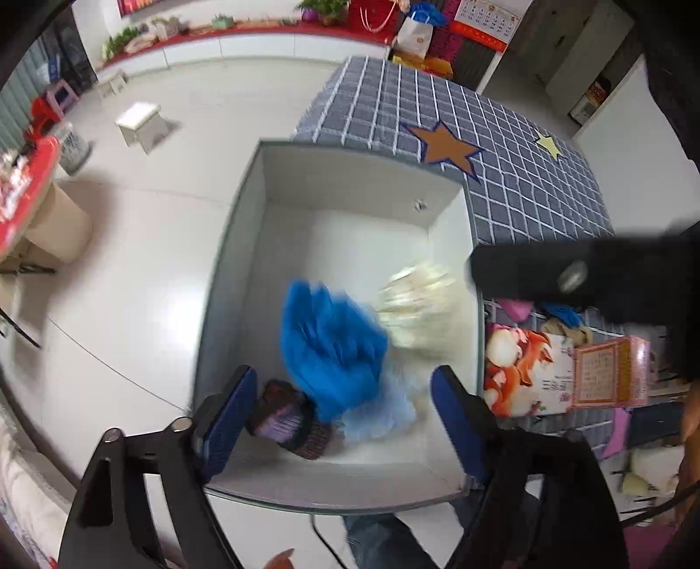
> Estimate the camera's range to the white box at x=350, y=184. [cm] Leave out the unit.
25
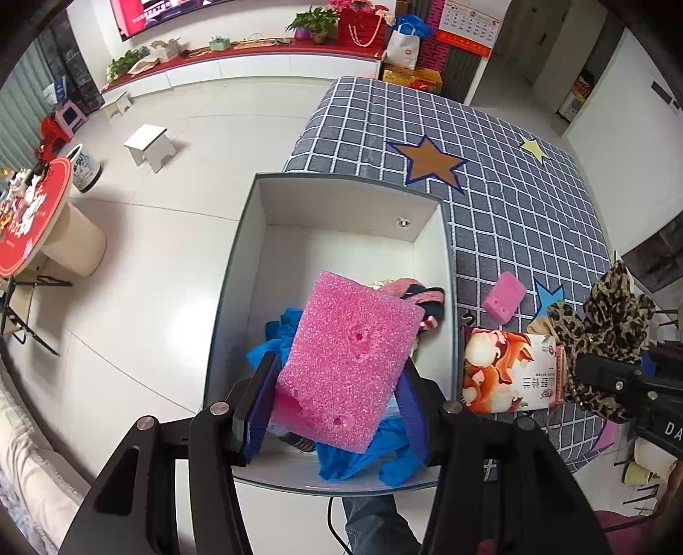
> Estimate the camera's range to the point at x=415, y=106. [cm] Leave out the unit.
45
